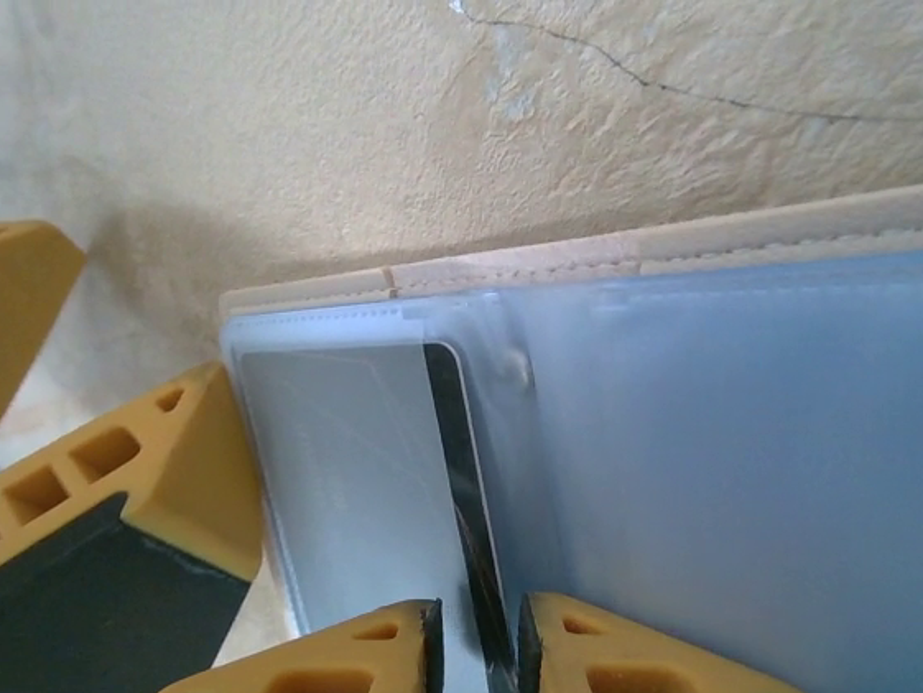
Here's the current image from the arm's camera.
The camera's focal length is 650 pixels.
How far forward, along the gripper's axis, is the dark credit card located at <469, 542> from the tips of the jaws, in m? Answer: Still 0.012 m.
